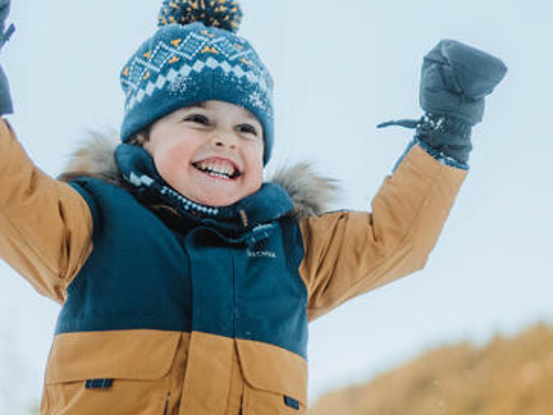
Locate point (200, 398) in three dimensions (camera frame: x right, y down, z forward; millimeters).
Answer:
(-157, 392, 1883)

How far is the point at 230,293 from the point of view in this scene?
2.03m

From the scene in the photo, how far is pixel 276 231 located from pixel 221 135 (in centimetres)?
28

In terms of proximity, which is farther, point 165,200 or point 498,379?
point 498,379

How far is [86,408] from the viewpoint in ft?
6.11

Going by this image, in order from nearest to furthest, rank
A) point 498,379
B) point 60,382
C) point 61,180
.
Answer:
point 60,382 < point 61,180 < point 498,379

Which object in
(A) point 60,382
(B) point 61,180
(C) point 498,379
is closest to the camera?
(A) point 60,382

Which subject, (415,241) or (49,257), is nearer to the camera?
(49,257)

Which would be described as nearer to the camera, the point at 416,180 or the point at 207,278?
the point at 207,278

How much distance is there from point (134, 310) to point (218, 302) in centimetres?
18

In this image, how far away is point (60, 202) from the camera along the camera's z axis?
197 centimetres

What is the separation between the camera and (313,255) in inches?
93.4

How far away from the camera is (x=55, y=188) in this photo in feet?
6.46

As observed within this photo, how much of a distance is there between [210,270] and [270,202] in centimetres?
31

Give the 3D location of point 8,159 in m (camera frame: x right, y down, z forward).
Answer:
(-0.56, -0.10, 1.87)

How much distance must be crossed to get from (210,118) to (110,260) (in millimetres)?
562

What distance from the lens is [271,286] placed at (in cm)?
214

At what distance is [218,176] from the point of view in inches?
89.4

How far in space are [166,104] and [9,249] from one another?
644mm

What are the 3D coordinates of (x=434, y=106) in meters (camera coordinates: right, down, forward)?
(0.41, -0.26, 2.47)

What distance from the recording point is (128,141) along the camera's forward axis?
2.52 metres

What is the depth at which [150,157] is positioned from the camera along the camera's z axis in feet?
7.47

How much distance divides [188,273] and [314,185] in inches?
22.9
